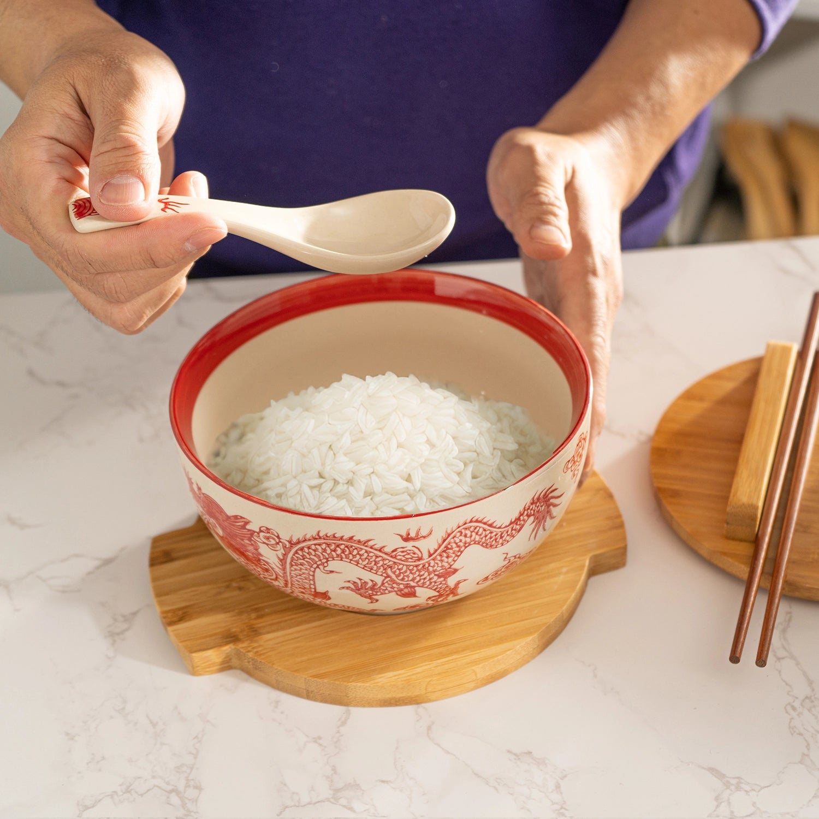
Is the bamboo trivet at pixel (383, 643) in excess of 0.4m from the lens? yes
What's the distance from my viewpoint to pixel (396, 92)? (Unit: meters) About 0.710m.
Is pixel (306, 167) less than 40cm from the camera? no
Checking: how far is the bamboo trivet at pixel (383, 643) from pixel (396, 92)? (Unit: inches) ~13.2in
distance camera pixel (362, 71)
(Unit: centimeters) The camera is 69.8cm from pixel (362, 71).
